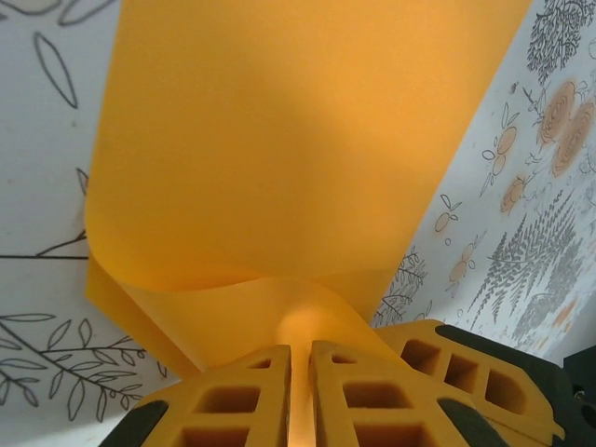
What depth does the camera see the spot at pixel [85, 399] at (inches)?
2.9in
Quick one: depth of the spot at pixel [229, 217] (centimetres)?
7.7cm
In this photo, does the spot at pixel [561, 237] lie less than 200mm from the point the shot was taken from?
no
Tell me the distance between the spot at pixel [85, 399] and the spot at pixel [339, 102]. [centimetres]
8.3cm
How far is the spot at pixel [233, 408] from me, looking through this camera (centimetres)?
7.3cm
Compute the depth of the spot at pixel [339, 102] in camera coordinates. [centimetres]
8.2cm
